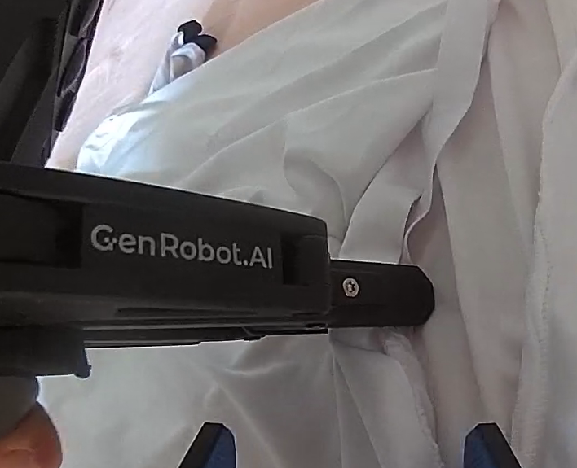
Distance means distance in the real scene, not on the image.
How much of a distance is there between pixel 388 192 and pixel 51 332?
0.387ft

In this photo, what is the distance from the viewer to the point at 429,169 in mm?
157

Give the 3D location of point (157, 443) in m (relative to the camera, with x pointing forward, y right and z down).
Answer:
(0.221, -0.065, 0.097)

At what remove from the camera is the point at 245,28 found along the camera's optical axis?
1.073 feet

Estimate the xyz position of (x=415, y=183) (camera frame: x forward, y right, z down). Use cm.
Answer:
(16.0, 4.1, -1.7)

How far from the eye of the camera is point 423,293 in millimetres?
142

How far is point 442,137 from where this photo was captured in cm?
15.7

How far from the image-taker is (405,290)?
0.14 metres

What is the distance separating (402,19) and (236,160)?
0.10 meters

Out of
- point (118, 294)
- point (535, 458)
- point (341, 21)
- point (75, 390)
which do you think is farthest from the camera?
point (75, 390)

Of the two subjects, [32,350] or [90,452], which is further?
[90,452]

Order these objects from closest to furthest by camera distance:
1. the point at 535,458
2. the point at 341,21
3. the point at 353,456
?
the point at 535,458
the point at 353,456
the point at 341,21

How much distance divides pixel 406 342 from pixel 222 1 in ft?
1.17

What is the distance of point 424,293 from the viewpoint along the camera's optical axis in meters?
0.14

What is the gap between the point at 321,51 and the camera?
229 millimetres

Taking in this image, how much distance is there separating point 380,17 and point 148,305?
182 millimetres

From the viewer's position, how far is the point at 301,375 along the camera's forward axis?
16.9 centimetres

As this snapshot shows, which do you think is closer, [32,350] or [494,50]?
[32,350]

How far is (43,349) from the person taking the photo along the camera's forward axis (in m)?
0.08

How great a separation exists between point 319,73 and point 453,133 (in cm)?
8.6

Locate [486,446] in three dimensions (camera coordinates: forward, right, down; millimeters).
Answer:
(96, 42, 46)

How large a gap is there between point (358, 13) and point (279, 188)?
0.10m

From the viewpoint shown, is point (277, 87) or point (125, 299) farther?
point (277, 87)
